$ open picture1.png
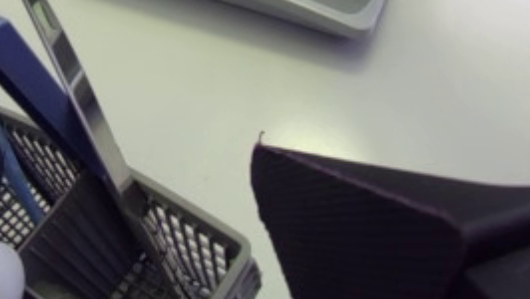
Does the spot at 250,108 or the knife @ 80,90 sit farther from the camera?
I'd go with the spot at 250,108.
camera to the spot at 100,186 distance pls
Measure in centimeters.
Estimated at 18.2 centimeters.
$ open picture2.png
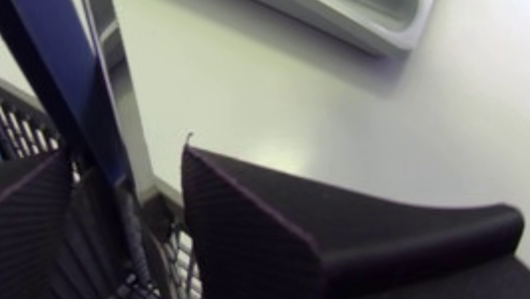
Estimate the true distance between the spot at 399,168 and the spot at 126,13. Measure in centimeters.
Estimated: 23.8 centimeters.
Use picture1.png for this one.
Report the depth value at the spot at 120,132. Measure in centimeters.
Maybe 32.5 centimeters.
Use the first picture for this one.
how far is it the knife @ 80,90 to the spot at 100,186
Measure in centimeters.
They're about 5.7 centimeters apart.
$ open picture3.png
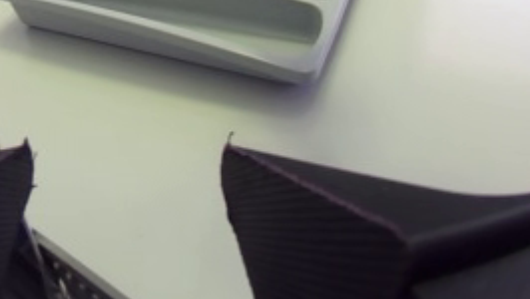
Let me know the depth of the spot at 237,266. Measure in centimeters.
Maybe 26.9 centimeters.
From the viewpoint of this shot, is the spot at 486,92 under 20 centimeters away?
no
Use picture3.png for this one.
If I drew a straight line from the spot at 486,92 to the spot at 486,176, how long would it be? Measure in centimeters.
Roughly 8.1 centimeters.
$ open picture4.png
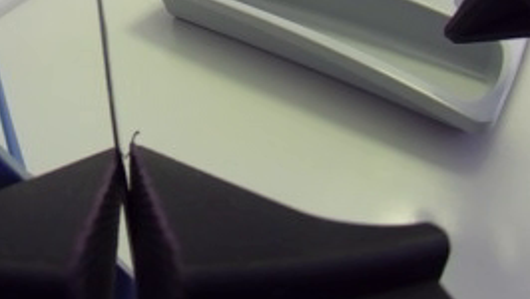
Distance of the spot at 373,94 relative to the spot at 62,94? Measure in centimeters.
Approximately 28.0 centimeters.
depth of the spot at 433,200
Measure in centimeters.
The camera is 27.0 centimeters from the spot at 433,200.
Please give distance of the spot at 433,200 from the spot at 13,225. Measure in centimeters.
Looks like 26.0 centimeters.
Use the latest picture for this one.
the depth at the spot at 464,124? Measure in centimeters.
The depth is 26.7 centimeters.
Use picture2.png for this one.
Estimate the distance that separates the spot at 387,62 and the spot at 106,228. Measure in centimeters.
My estimate is 25.5 centimeters.
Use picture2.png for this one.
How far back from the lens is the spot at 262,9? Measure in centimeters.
Roughly 35.4 centimeters from the viewpoint.
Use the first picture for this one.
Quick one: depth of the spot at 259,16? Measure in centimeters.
Roughly 38.8 centimeters.
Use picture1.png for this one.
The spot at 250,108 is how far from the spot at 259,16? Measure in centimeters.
~9.9 centimeters
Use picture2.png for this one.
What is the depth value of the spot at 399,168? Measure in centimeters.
It's roughly 28.6 centimeters from the lens.
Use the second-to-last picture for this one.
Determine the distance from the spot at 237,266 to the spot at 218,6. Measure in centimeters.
Straight line: 24.8 centimeters.
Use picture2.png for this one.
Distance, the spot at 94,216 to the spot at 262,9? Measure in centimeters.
~26.0 centimeters
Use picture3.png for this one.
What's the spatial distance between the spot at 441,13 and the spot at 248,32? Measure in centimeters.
Roughly 19.3 centimeters.
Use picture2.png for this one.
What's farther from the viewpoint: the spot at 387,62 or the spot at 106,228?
My answer is the spot at 387,62.
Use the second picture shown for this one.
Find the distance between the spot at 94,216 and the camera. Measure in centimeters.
About 13.8 centimeters.
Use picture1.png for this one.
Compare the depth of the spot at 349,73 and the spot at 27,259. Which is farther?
The spot at 349,73 is the more distant one.
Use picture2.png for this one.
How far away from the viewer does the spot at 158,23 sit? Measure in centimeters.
Roughly 33.2 centimeters from the viewpoint.
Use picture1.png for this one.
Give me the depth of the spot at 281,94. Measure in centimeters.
Roughly 34.3 centimeters.
